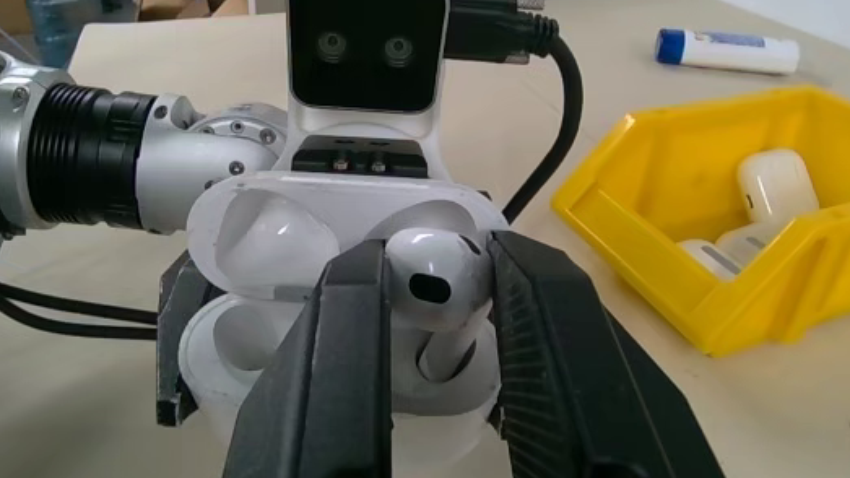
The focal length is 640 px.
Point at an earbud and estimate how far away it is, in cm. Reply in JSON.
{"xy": [439, 269], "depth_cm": 9.5}
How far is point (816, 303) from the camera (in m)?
0.277
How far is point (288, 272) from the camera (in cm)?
10.9
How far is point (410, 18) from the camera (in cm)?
16.1
